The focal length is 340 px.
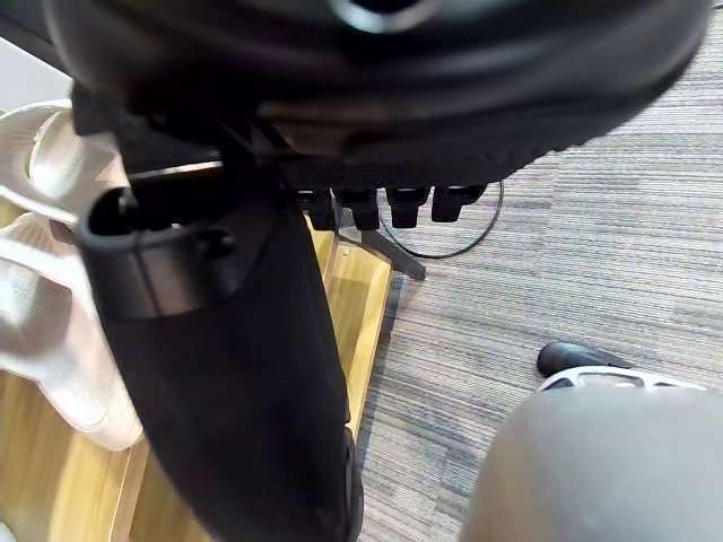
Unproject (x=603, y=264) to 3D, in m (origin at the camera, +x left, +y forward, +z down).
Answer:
(-0.337, 0.486, -0.019)

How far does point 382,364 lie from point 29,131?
52.9cm

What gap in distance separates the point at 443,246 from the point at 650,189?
0.30 m

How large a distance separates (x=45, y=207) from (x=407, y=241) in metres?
0.50

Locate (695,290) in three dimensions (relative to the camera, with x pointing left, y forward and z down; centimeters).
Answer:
(-42.7, 43.7, 1.7)

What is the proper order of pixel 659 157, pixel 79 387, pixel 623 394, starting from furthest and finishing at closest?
pixel 659 157, pixel 79 387, pixel 623 394

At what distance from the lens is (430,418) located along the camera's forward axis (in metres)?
0.55

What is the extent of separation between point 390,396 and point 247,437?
0.58 meters

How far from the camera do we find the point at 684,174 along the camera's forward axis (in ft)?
1.52

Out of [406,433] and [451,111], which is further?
[406,433]

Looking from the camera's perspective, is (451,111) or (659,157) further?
(659,157)

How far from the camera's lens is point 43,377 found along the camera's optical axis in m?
0.21

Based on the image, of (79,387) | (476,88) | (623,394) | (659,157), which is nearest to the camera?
(476,88)

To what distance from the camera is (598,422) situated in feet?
0.33

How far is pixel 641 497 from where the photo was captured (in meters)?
0.10

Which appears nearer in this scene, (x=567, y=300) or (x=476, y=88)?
(x=476, y=88)

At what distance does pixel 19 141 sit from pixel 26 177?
0.075 ft

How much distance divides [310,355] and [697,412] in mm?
127

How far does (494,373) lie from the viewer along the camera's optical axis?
1.721ft

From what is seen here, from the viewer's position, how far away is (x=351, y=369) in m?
0.53

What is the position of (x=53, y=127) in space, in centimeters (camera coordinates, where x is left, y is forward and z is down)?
(20.3, 21.0, -9.7)

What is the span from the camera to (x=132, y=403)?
0.145 feet

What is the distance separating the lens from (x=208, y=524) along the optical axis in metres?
0.05
